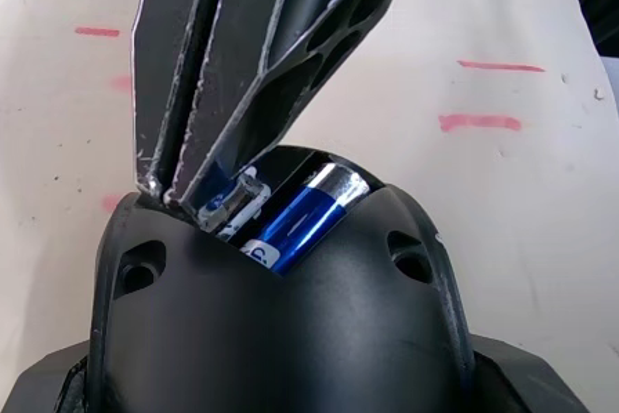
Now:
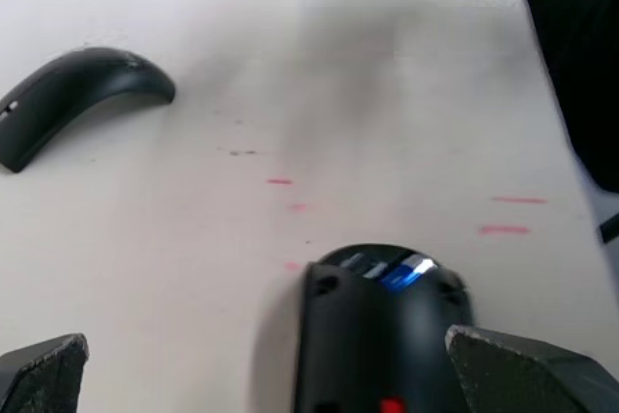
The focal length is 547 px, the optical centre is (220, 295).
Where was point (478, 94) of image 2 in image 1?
out of view
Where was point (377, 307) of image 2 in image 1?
[268, 335]
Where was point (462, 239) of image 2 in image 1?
[414, 142]
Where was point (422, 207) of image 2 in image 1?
[346, 82]
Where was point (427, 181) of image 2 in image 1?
hidden
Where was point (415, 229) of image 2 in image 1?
[335, 125]
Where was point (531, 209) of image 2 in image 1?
[522, 84]
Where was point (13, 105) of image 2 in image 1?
out of view
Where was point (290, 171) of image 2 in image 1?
[117, 11]
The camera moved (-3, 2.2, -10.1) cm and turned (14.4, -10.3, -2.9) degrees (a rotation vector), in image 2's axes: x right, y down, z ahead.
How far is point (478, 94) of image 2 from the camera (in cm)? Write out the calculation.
Same point in image 1: out of view, so can't triangulate
Depth ≈ 28.2 cm
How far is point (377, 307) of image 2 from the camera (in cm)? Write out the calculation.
Same point in image 1: (268, 335)
Lens distortion: small
Corrected for the turn = (268, 335) rotated by (-14.4, 10.3, 2.9) degrees = (370, 488)
Shift in y = 488 - 307 = 181 px
Pixels from centre = 488 - 295 = 193 px
Depth = (focal length * move down - pixels from centre * move ahead) / shift = (547 * 2.2 - 193 * (-10.1)) / 181 = (1203.4 - (-1949.3)) / 181 = 3152.7 / 181 = 17.4 cm
